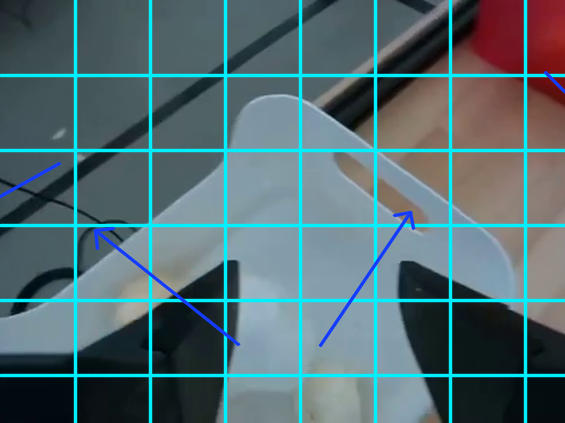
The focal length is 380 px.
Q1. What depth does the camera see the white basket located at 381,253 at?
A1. 21.0cm

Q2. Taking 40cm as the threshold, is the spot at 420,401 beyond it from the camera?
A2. no

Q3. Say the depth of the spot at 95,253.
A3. 128.2cm

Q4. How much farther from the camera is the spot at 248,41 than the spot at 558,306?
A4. 148.8cm

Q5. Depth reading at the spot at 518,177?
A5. 23.4cm

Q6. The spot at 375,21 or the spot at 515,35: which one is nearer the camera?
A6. the spot at 515,35

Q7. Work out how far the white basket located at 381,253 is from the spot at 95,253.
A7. 127.7cm

